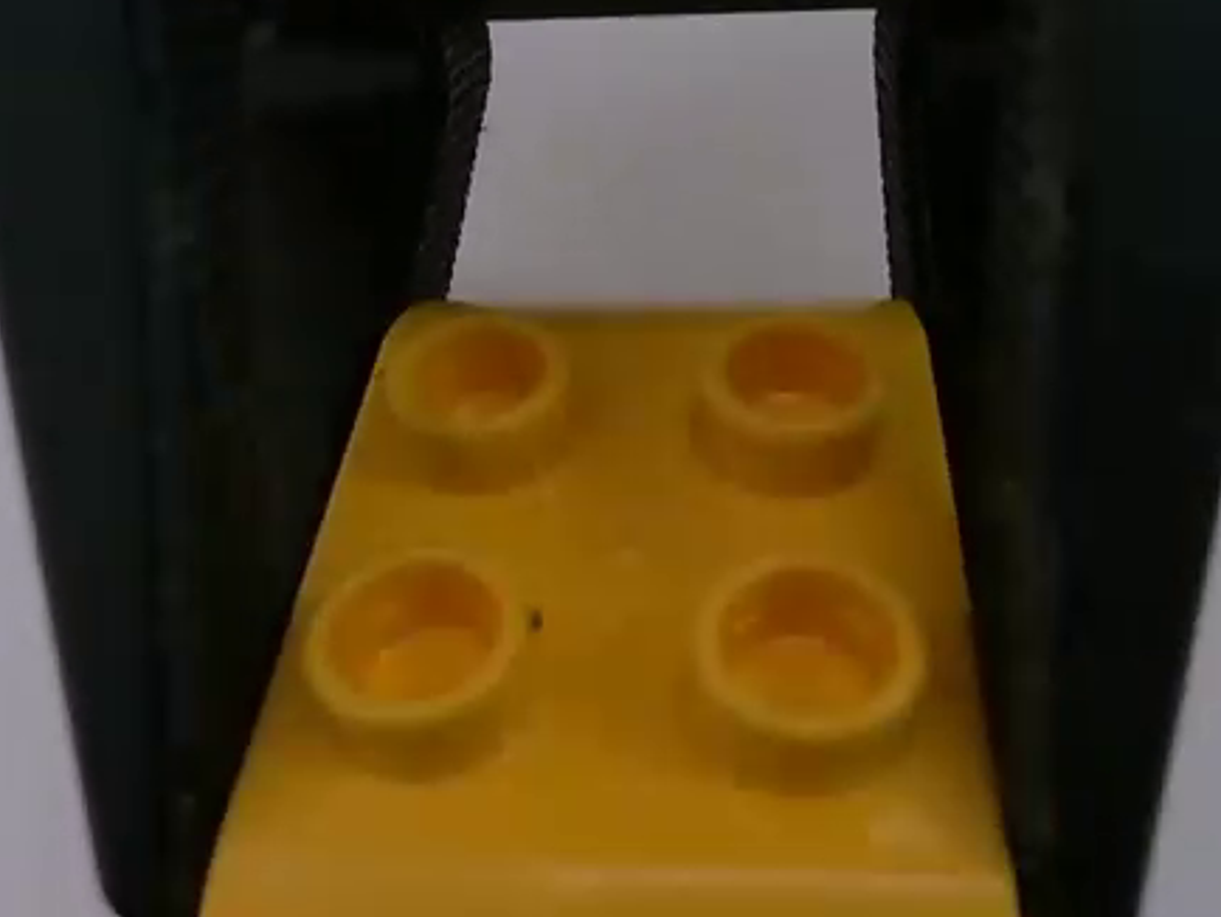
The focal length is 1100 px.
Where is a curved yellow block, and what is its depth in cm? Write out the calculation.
Pixel: (614, 789)
Endpoints: (251, 749), (986, 749)
Size in pixels = 986 - 251 = 735 px
Real size ≈ 3.3 cm
Distance from the camera = focal length * real size / size in pixels = 1100 * 3.3 / 735 = 4.9 cm
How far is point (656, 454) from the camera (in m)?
0.06
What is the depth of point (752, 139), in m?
0.19
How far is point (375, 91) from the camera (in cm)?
8.6
